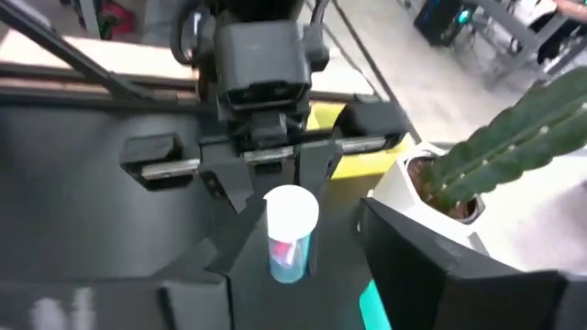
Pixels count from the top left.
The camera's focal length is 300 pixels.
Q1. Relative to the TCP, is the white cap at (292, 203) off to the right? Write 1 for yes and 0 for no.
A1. 0

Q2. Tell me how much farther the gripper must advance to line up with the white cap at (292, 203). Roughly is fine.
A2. about 2 centimetres

